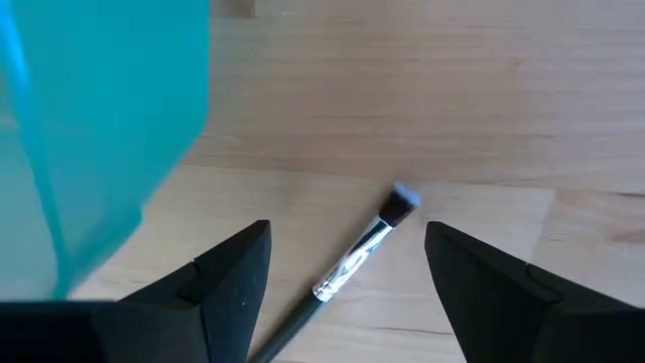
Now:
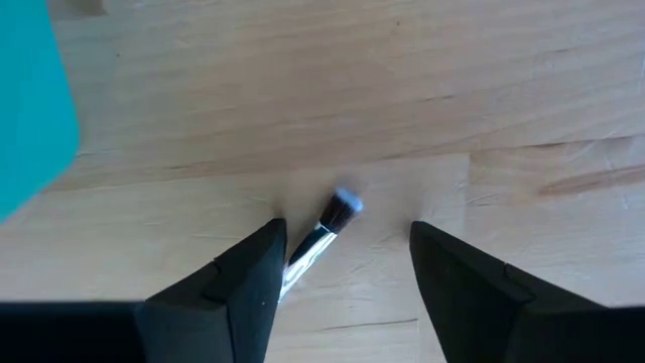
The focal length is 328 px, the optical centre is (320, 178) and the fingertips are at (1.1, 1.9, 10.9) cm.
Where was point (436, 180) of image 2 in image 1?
[517, 211]
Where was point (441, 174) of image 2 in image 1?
[523, 206]
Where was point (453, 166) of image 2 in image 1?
[536, 200]
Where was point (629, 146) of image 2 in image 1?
out of view
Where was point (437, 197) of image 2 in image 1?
[514, 226]
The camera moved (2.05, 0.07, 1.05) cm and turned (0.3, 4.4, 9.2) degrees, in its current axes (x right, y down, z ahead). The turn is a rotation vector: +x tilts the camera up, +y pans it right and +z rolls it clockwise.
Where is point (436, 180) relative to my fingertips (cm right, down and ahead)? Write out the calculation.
Same point in image 1: (517, 211)
Lens distortion: small
With the camera's turn undone = (517, 211) rotated by (-0.3, -4.4, -9.2) degrees = (487, 183)
Shift in x = 487 − 436 = 51 px
Pixels from centre = 487 − 320 = 167 px
Depth = (focal length × move right − pixels from centre × move ahead) / shift = (328 × 2.05 − 167 × 1.05) / 51 = (672.4 − 175.35) / 51 = 497.05 / 51 = 9.7 cm
Right of the camera = (x − centre x) × depth / focal length = (436 − 320) × 9.7 / 328 = 3.4 cm
Down from the camera = (y − centre y) × depth / focal length = (180 − 178) × 9.7 / 328 = 0.1 cm
Offset = (right, down, depth) − fingertips = (3.4, 0.1, 9.7) − (1.1, 1.9, 10.9) = (2.3, -1.8, -1.2) cm
Between the fingers? no
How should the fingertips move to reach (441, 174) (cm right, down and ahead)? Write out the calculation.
Same point in image 1: (523, 206)
Lens distortion: small
With the camera's turn undone = (523, 206) rotated by (-0.3, -4.4, -9.2) degrees = (492, 177)
Shift in x = 492 − 441 = 51 px
Pixels from centre = 492 − 320 = 172 px
Depth = (focal length × move right − pixels from centre × move ahead) / shift = (328 × 2.05 − 172 × 1.05) / 51 = (672.4 − 180.6) / 51 = 491.8 / 51 = 9.6 cm
Right of the camera = (x − centre x) × depth / focal length = (441 − 320) × 9.6 / 328 = 3.5 cm
Down from the camera = (y − centre y) × depth / focal length = (174 − 178) × 9.6 / 328 = -0.1 cm
Offset = (right, down, depth) − fingertips = (3.5, -0.1, 9.6) − (1.1, 1.9, 10.9) = (2.4, -2.0, -1.3) cm
Between the fingers? no
